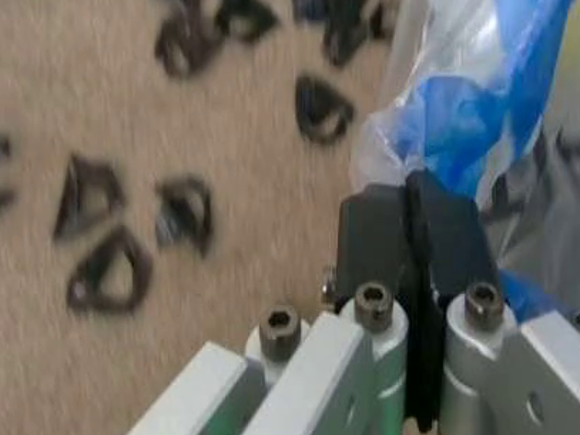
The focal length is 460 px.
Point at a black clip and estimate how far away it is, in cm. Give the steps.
Location: (84, 294)
Endpoints: (87, 256), (136, 305)
Size in the image = √((136 − 87)² + (305 − 256)²) = 69 px
True size ≈ 5.5 cm
Depth = focal length × true size / size in the image = 460 × 5.5 / 69 = 36.7 cm
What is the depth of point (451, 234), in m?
0.103
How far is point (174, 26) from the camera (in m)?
0.484
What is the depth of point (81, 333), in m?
0.370
